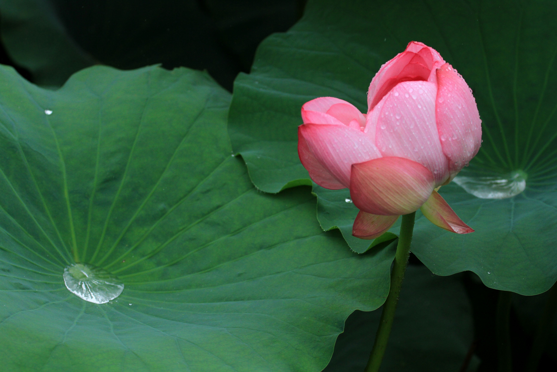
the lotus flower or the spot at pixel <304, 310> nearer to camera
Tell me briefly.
Pretty sure it's the lotus flower.
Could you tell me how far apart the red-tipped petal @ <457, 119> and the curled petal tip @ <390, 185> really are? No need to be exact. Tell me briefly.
Close to 7 centimetres.
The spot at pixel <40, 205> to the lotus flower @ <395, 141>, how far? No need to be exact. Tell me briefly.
Best guess: 38 centimetres.
